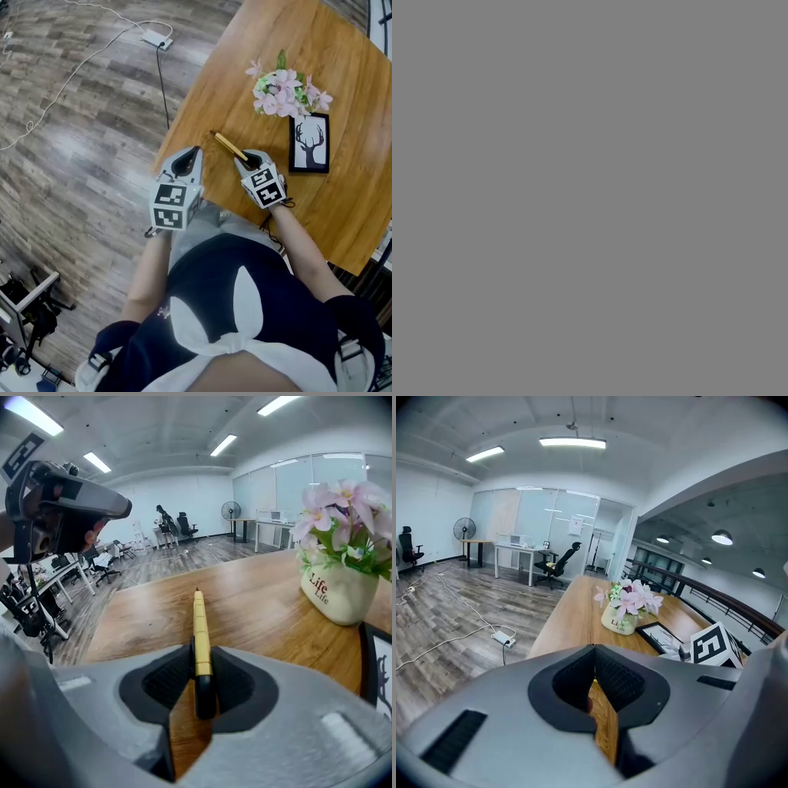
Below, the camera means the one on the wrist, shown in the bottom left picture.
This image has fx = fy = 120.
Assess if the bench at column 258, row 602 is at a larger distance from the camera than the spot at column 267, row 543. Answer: nope
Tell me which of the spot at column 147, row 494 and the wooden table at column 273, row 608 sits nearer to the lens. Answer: That's the wooden table at column 273, row 608.
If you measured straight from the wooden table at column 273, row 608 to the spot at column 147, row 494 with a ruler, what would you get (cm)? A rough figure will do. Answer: My estimate is 518 cm.
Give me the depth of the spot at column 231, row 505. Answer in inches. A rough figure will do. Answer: 153 in, roughly.
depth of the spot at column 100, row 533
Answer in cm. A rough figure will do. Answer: It's roughly 350 cm from the lens.
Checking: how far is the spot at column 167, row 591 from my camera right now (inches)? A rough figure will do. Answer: It's 9 in away.
